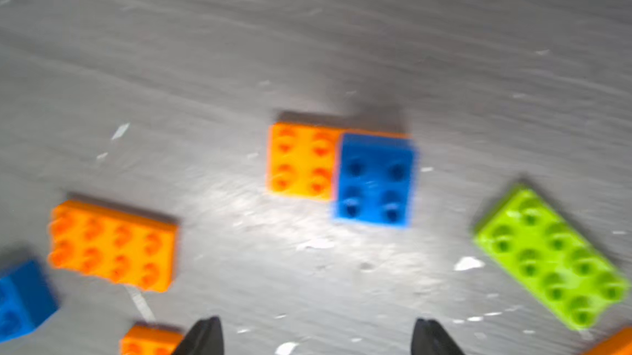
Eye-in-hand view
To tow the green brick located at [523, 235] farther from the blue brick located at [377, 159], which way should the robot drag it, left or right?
right

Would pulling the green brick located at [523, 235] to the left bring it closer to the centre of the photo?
yes

